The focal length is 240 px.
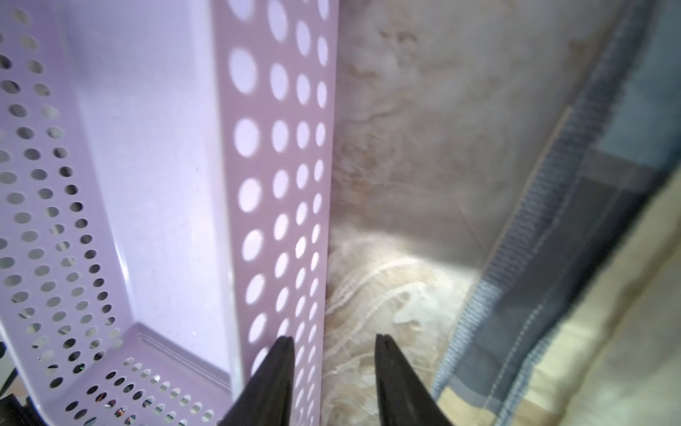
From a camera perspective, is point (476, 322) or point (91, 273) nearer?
point (476, 322)

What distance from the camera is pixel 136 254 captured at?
8.61 inches

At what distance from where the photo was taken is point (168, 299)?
0.22m

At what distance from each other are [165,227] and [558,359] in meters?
0.26

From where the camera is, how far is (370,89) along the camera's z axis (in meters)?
0.11

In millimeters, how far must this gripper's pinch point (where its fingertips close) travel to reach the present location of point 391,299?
52

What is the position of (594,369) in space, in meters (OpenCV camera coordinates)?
(0.114, 0.064, 0.105)

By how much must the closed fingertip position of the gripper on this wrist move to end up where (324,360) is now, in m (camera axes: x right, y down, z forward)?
(-0.009, 0.048, 0.076)

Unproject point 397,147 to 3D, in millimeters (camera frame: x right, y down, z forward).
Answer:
(29, -28, 113)

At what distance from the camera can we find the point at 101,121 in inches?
7.18

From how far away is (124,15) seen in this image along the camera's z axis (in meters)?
0.15

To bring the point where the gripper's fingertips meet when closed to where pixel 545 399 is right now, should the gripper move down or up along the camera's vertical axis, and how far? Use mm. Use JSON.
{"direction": "down", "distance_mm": 35}

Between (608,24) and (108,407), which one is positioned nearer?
(608,24)

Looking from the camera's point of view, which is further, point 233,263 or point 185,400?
point 185,400

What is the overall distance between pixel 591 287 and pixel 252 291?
13.5 centimetres

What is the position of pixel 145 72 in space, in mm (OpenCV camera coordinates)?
(-123, -84, 154)

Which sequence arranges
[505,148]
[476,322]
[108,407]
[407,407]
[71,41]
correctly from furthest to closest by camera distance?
[108,407] → [71,41] → [476,322] → [505,148] → [407,407]

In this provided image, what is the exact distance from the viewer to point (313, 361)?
5.87 inches

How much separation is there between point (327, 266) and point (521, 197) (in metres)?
0.10

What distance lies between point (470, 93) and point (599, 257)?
7.8 centimetres

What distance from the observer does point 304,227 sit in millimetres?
113

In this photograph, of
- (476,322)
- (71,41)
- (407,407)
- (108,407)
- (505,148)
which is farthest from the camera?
(108,407)

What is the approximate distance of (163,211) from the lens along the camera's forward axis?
187 mm

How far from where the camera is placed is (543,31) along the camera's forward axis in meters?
0.08

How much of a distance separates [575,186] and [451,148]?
46 mm

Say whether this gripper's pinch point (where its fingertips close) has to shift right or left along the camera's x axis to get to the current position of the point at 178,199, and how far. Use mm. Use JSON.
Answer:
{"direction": "left", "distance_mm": 117}
